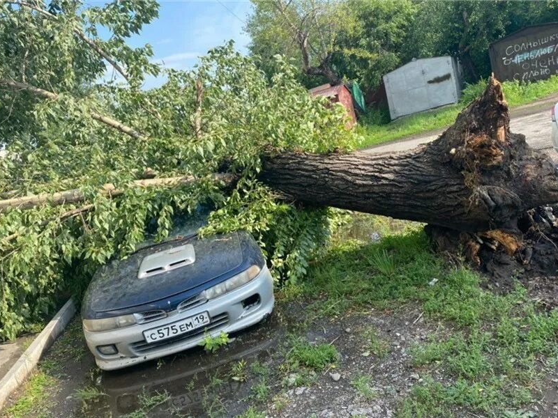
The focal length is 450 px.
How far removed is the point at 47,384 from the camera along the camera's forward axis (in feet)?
12.8

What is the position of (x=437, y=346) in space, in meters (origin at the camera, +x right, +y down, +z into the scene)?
(1.09, 0.95, 3.10)

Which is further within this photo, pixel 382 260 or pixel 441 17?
pixel 441 17

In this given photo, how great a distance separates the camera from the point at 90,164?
5.30m

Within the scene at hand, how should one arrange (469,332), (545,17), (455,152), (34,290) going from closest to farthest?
1. (469,332)
2. (455,152)
3. (34,290)
4. (545,17)

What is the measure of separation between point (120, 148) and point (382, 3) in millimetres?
17627

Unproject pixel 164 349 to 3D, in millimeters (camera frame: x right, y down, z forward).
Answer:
(-934, 1150, 3657)

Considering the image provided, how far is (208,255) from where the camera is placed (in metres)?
4.07

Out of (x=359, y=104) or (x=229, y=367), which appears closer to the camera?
(x=229, y=367)

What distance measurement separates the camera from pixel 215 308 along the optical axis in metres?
3.64

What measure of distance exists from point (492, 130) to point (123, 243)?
364 centimetres

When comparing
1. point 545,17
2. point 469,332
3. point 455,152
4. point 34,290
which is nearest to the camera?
point 469,332

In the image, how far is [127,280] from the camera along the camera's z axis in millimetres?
4005

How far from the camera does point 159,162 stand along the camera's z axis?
221 inches

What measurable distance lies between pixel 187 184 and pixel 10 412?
2.65 metres

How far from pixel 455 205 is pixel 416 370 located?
1697 millimetres

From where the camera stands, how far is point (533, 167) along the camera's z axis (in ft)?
12.9

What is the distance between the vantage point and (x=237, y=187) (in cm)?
505

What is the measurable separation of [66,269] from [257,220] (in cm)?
246

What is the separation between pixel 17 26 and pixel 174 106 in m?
2.31

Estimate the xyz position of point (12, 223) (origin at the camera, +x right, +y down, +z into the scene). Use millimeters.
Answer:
(-2673, 150, 4455)

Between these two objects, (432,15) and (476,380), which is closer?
(476,380)

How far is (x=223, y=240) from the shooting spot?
14.3 ft
